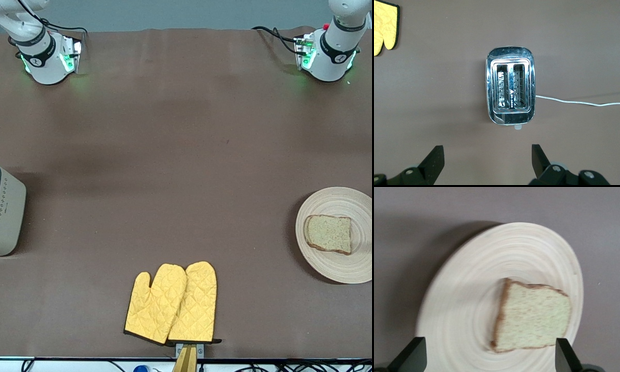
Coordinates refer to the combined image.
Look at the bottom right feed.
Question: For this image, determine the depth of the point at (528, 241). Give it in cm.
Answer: 33.4

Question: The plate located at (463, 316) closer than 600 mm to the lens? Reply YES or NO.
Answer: YES

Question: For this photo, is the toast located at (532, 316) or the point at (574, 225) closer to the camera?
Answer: toast located at (532, 316)

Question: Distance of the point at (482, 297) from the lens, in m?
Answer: 0.337

